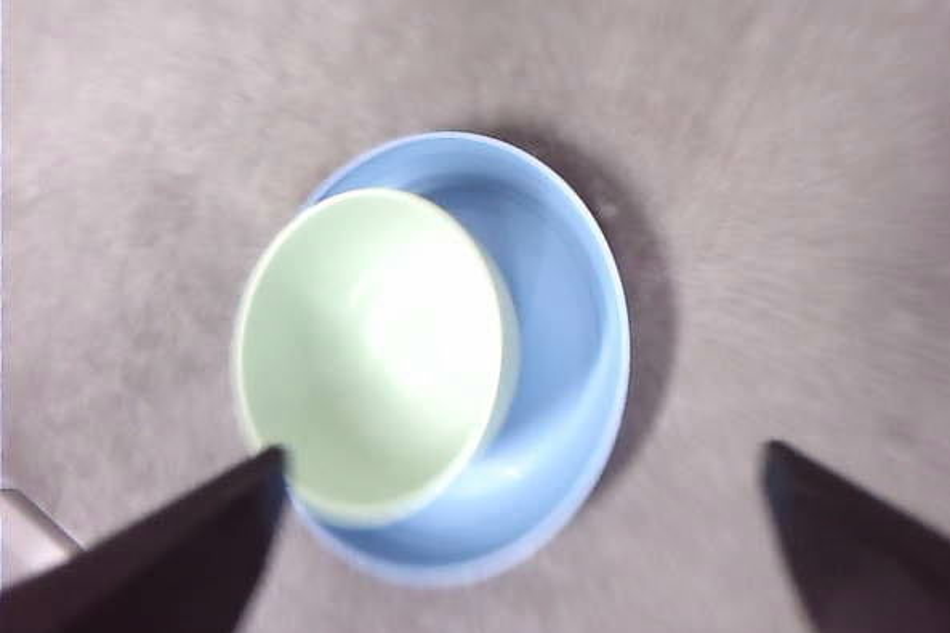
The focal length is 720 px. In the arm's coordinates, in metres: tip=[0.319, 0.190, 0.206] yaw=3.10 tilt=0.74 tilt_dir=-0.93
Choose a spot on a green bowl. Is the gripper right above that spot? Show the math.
Green bowl: at (375, 351)
Where the gripper would land: (760, 446)
Offset right in the picture: about -0.178 m
Offset up in the picture: about 0.041 m
Picture right, in the arm's axes = (cos(yaw), sin(yaw)) = (cos(3.10), sin(3.10)) = (-0.999, 0.042)
Picture up, in the arm's axes = (-sin(yaw), cos(yaw)) = (-0.042, -0.999)
Move = offset right * picture right + offset up * picture up = -0.178 * (-0.999, 0.042) + 0.041 * (-0.042, -0.999) = (0.176, -0.048) m
Goal = tip + move = (0.319, 0.190) + (0.176, -0.048) = (0.495, 0.142) m
Length of the move = sqrt(0.176^2 + (-0.048)^2) = 0.182 m
Lined up (within 0.02 m)? 0.182 >= 0.02, so no
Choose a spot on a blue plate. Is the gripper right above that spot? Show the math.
Blue plate: at (529, 483)
Where the gripper would land: (760, 446)
Offset right in the picture: about -0.096 m
Offset up in the picture: about -0.019 m
Picture right, in the arm's axes = (cos(yaw), sin(yaw)) = (cos(3.10), sin(3.10)) = (-0.999, 0.042)
Picture up, in the arm's axes = (-sin(yaw), cos(yaw)) = (-0.042, -0.999)
Move = offset right * picture right + offset up * picture up = -0.096 * (-0.999, 0.042) + (-0.019) * (-0.042, -0.999) = (0.097, 0.015) m
Goal = tip + move = (0.319, 0.190) + (0.097, 0.015) = (0.416, 0.205) m
Length of the move = sqrt(0.097^2 + 0.015^2) = 0.098 m
Lined up (within 0.02 m)? 0.098 >= 0.02, so no
